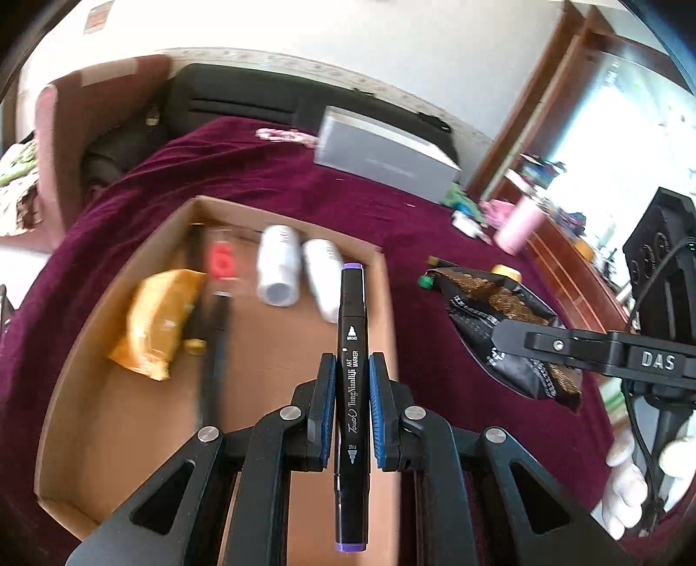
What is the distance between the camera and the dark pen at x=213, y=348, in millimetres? 154 millimetres
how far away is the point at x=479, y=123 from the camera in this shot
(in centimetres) 142.5 centimetres
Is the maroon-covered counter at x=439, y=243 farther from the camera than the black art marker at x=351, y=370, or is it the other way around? the maroon-covered counter
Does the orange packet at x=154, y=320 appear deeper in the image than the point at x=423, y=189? no
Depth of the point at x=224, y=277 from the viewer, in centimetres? 20.3 centimetres
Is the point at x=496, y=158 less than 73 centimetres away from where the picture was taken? no
